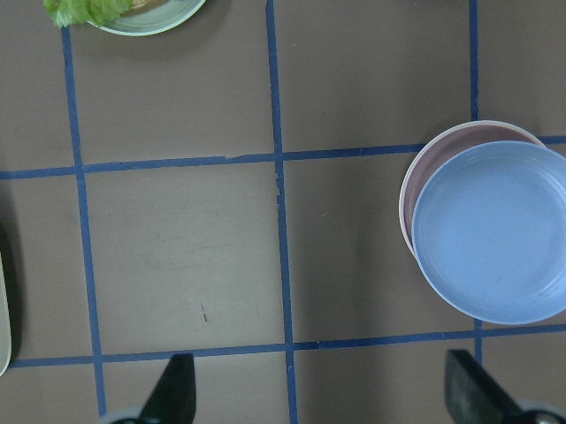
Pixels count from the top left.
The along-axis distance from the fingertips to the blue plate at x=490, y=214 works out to 35.5 cm.
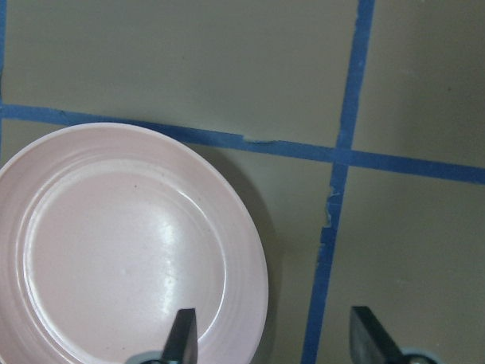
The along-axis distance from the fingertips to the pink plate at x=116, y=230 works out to 9.7 cm.
